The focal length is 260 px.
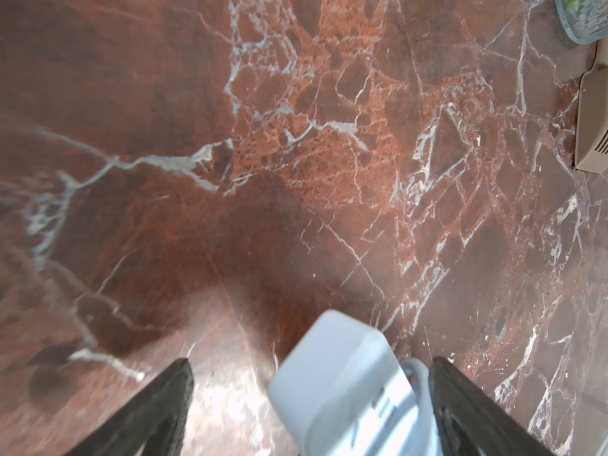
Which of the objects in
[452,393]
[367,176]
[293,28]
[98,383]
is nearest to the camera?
[452,393]

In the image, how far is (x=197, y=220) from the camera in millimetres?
114

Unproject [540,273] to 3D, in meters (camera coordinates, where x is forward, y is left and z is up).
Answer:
(0.257, -0.244, -0.044)

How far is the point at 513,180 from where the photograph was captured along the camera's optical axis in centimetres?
22.2

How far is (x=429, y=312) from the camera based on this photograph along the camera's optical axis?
18.6cm

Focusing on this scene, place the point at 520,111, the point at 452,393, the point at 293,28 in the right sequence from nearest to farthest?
the point at 452,393 → the point at 293,28 → the point at 520,111

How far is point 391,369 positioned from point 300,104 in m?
0.119

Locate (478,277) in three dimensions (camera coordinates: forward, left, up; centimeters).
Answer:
(21.1, -14.7, -3.9)

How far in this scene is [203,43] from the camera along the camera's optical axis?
109 mm

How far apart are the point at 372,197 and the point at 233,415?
13.3 cm

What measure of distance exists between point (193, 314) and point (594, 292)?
0.483m

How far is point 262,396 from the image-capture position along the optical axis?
134 millimetres

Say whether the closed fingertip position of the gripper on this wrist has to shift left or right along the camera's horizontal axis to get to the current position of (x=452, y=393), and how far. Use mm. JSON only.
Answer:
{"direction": "right", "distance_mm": 44}

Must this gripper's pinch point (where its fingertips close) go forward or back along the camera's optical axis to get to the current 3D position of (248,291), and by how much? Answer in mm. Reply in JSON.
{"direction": "forward", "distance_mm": 31}

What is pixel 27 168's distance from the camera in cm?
9.0

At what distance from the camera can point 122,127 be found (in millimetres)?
100

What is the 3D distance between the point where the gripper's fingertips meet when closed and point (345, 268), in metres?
0.065

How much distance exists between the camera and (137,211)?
0.104 metres

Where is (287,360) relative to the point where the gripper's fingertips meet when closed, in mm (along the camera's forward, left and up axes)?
(3, 9, 3)

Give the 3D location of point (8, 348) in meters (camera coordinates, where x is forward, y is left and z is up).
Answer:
(0.091, 0.102, -0.039)

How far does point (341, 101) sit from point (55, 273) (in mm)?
145

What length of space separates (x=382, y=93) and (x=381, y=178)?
0.047m

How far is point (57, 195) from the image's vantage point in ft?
0.307

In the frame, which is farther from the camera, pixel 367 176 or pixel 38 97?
pixel 367 176

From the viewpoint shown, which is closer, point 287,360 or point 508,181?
point 287,360

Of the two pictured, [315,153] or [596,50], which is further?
[596,50]

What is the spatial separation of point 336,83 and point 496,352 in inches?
10.20
